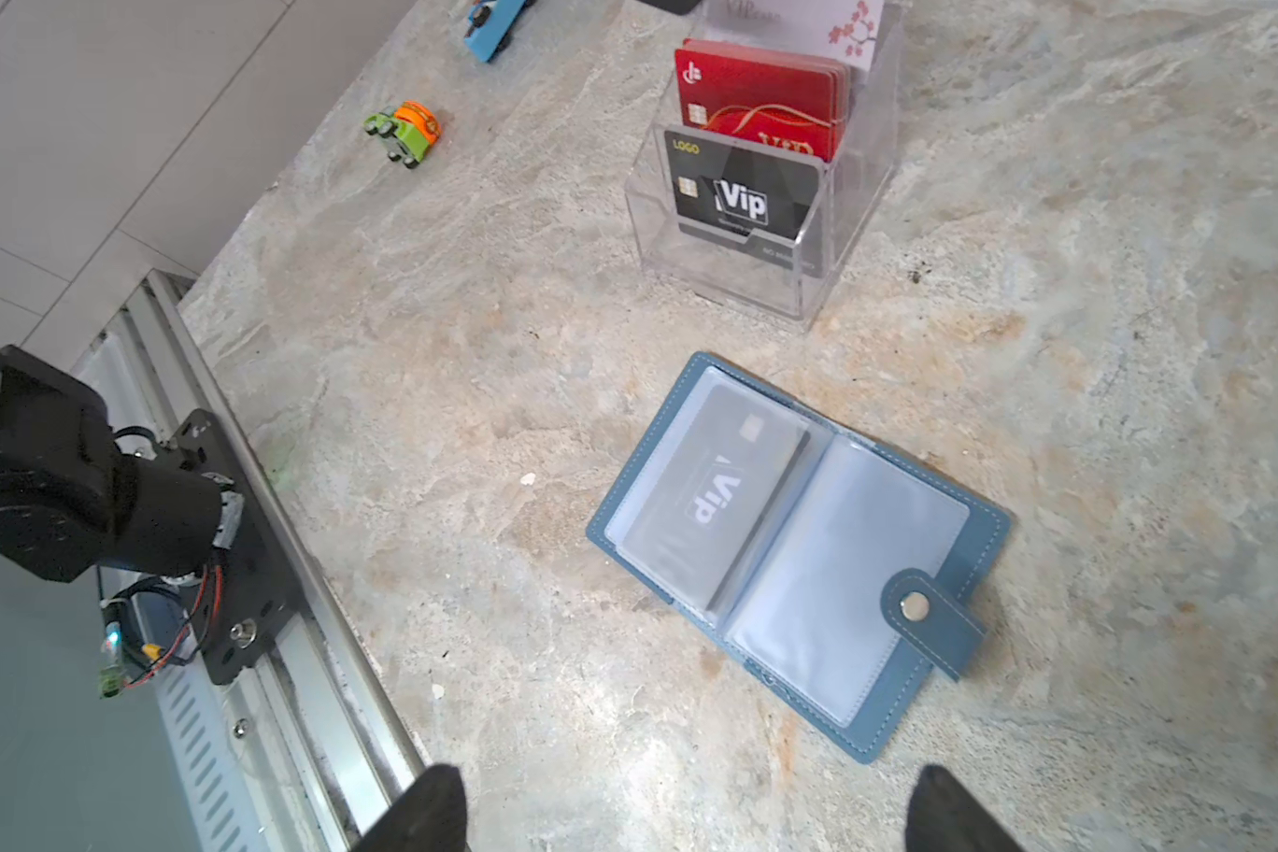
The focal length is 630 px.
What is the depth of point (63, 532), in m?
0.317
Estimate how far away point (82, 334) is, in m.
0.587
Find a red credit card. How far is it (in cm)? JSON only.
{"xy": [770, 98], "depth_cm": 28.4}
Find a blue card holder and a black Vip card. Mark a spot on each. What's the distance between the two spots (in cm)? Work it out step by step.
Blue card holder: pixel (801, 537), depth ≈ 26.3 cm
Black Vip card: pixel (745, 187), depth ≈ 29.5 cm
Gap in the image plane ≈ 15.1 cm
Depth gap = 29.5 − 26.3 = 3.2 cm
Straight-line distance = √(gap in the image plane² + depth gap²) = √(15.1² + 3.2²) = 15.4 cm
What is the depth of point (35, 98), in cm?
48.8
